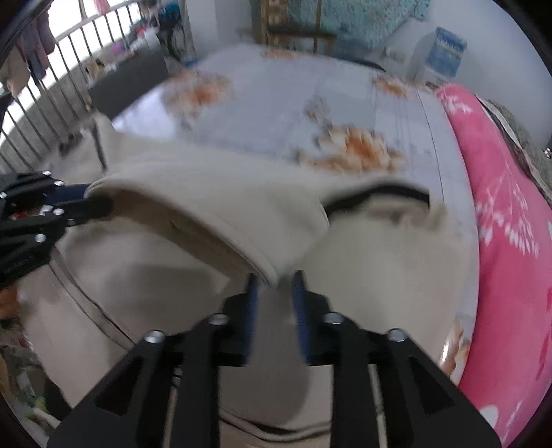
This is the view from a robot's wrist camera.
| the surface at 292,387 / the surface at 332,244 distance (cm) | 10 |
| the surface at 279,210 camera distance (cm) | 13 |
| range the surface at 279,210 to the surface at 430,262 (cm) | 14 |
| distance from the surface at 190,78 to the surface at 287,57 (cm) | 24 |
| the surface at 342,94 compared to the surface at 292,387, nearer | surface at 292,387 |
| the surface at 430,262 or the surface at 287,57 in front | surface at 430,262 |
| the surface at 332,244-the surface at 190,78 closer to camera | surface at 332,244 |
